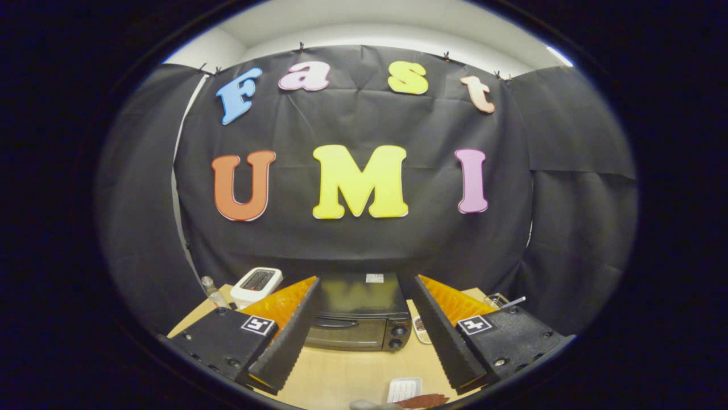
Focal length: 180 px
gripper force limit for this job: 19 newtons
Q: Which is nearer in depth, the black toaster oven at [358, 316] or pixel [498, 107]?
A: The black toaster oven at [358, 316] is in front.
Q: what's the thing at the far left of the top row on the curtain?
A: it's a blue letter f.
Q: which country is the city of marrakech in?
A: marrakech is in morocco.
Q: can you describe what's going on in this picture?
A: a fisheye view looks past two dark gripper jaws with orange parts toward a light wooden table with a few items on it. behind the table hangs a black curtain decorated with big colorful letters.
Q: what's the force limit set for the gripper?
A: the gripper force limit is 19 newtons.
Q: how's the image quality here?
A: fairly clear, with strong fisheye distortion and dark edges
